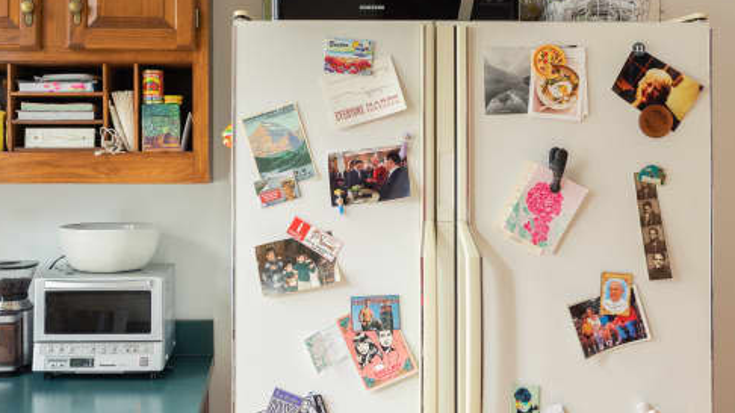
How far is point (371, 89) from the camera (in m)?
1.53
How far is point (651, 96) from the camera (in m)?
1.53
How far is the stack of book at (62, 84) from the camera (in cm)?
199.3
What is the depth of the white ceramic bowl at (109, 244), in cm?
202.9
